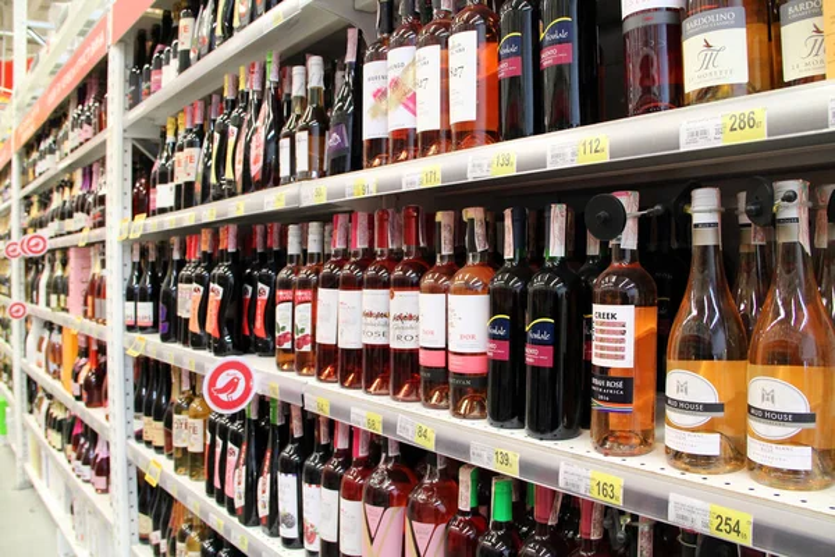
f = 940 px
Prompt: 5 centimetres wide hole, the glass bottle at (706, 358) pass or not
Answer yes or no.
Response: No

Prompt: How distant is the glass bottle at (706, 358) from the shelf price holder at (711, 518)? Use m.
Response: Somewhere around 0.174 metres.

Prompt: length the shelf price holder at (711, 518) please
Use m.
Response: About 0.094 metres, I think.

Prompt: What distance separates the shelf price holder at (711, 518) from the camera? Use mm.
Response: 996 millimetres, roughly.

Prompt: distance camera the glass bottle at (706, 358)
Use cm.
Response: Somewhere near 105.3 centimetres.

